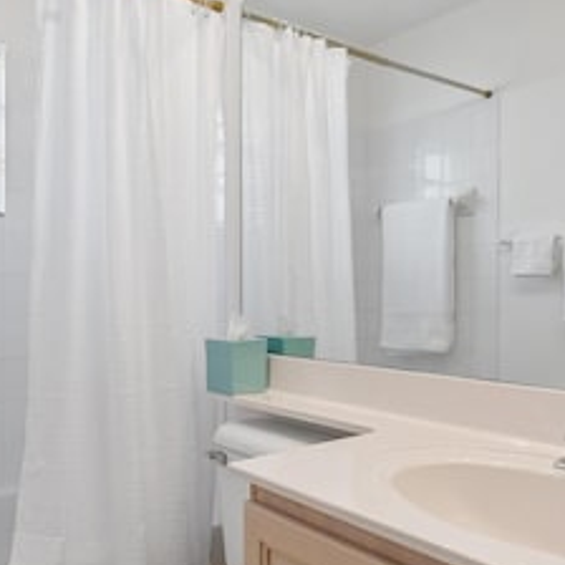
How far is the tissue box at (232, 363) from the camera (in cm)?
157.2
